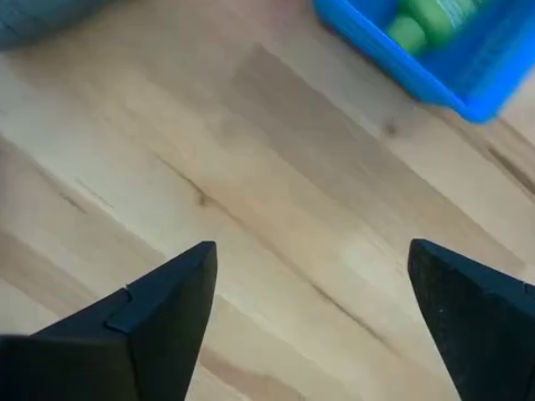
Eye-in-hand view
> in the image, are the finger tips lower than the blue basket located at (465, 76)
yes
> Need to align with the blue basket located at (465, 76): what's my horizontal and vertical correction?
right: 8.8 centimeters, then up: 5.0 centimeters
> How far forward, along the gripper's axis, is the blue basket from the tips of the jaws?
11.8 centimeters
